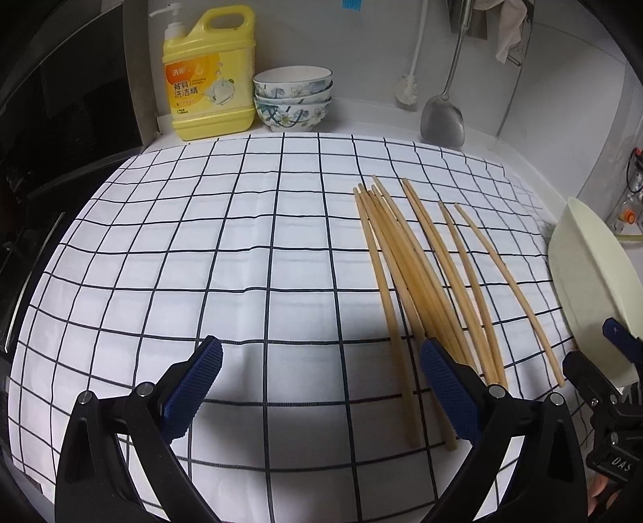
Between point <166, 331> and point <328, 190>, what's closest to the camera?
Point <166, 331> sits closer.
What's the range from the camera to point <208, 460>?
It's roughly 3.7 inches from the lens.
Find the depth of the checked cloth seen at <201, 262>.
Roughly 7.0 inches.
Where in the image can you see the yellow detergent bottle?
<209, 77>
